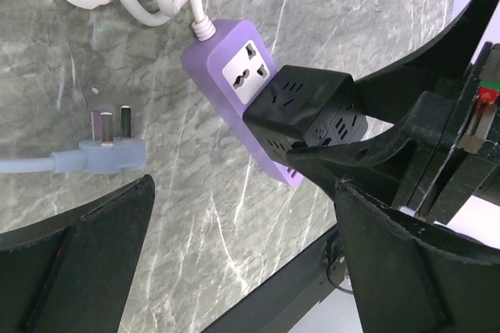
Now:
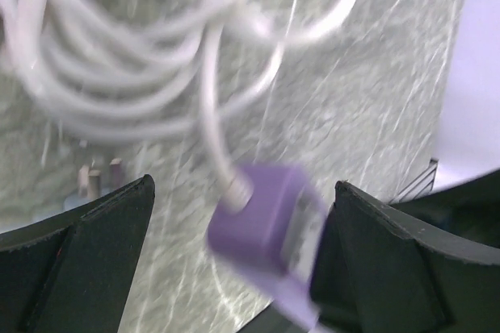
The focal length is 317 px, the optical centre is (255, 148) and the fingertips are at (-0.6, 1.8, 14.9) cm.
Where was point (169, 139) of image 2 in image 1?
[175, 93]
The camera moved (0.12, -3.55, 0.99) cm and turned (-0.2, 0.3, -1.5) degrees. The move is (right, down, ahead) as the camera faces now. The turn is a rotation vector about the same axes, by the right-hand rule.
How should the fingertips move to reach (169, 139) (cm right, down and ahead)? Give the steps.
Same point in image 1: (175, 93)
Lens distortion: small
Without the rotation = (175, 93) rotated by (0.2, -0.3, 1.5) degrees = (175, 90)
Shift in y = 90 − 139 = -49 px
Pixels from centre = 90 − 148 = -58 px
Depth = (focal length × move down − pixels from centre × move ahead) ÷ shift = (317 × (-3.55) − (-58) × 0.99) ÷ (-49) = (-1125.35 − (-57.42)) ÷ (-49) = -1067.93 ÷ (-49) = 21.8 cm
Right of the camera = (x − centre x) × depth ÷ focal length = (169 − 255) × 21.8 ÷ 317 = -5.9 cm
Down from the camera = (y − centre y) × depth ÷ focal length = (139 − 148) × 21.8 ÷ 317 = -0.6 cm
Offset = (right, down, depth) − fingertips = (-5.9, -0.6, 21.8) − (-0.6, 1.8, 14.9) = (-5.3, -2.4, 6.9) cm
Between the fingers? no
